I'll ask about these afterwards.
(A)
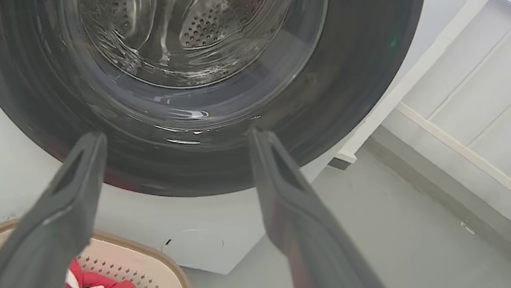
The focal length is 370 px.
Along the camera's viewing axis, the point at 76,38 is forty-one centimetres out.
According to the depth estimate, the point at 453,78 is one hundred eighty-three centimetres from the camera.
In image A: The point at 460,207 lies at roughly one hundred seventy-nine centimetres from the camera.
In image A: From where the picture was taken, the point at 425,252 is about one hundred thirty-five centimetres away.
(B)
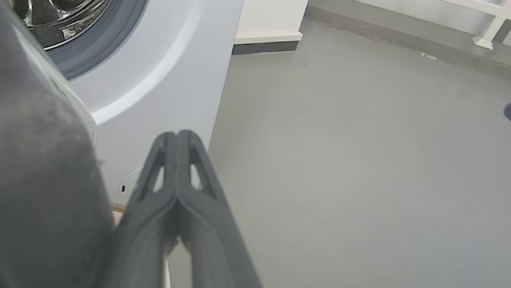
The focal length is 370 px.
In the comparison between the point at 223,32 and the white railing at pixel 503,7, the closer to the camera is the point at 223,32.
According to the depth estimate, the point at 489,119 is one hundred thirty-seven centimetres from the camera.
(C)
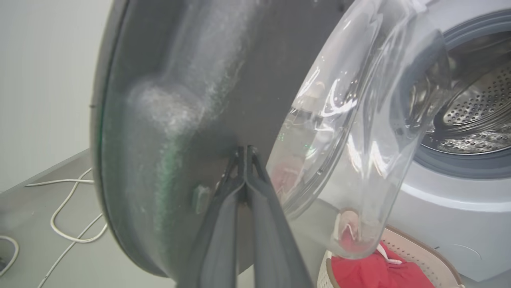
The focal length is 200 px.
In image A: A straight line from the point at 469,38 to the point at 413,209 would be eighty-one centimetres long.
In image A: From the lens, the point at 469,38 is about one hundred seventy-four centimetres away.
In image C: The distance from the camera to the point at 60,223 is sixty centimetres.
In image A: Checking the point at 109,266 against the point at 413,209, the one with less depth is the point at 109,266.
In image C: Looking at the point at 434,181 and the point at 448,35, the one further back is the point at 434,181.
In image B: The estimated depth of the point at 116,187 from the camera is sixty-two centimetres.
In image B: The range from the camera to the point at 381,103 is one hundred twenty-nine centimetres.
